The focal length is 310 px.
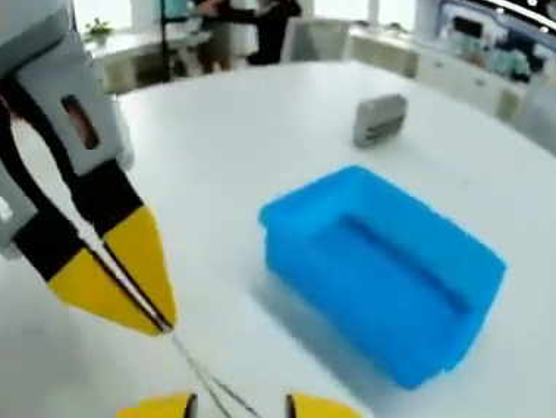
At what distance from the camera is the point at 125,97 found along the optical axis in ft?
2.085

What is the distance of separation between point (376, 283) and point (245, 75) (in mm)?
695

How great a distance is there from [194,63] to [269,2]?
80.2 centimetres

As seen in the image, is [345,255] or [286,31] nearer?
[345,255]

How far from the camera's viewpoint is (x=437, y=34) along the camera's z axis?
443.8 centimetres

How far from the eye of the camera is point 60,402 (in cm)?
13.6

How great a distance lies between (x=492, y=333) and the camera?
8.00 inches

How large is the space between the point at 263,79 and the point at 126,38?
96.49 inches

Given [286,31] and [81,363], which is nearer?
[81,363]

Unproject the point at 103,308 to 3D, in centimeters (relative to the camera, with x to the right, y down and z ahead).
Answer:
(-6.4, 3.6, 9.7)

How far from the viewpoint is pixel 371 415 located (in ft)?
0.512

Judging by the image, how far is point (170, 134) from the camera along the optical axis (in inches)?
17.79

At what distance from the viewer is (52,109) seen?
8.7 cm

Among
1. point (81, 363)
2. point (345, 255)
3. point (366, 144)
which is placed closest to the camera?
point (81, 363)

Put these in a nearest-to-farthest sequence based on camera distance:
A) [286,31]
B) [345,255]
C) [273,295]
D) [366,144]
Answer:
[273,295] → [345,255] → [366,144] → [286,31]

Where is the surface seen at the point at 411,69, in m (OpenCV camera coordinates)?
(1.606, -1.659, 3.177)

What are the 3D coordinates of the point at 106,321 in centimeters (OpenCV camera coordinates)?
(-12.6, 8.3, 19.4)

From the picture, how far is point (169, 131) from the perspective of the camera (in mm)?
462

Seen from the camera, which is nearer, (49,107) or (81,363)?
(49,107)

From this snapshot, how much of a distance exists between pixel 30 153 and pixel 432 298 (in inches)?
24.86

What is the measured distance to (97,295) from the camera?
97mm

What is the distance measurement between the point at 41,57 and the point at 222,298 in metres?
0.195

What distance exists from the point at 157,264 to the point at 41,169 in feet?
1.371
